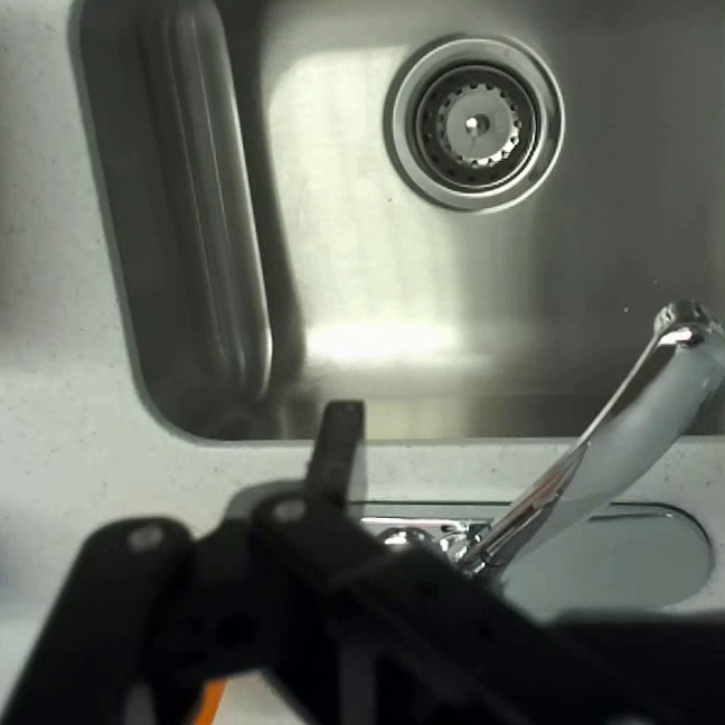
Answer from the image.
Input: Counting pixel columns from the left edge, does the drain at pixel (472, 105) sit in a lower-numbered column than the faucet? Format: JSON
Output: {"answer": "yes"}
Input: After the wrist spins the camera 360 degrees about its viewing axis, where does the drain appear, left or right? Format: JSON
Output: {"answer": "right"}
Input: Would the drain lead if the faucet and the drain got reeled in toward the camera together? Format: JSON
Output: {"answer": "no"}
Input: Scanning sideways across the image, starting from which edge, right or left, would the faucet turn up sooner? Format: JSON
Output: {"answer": "right"}
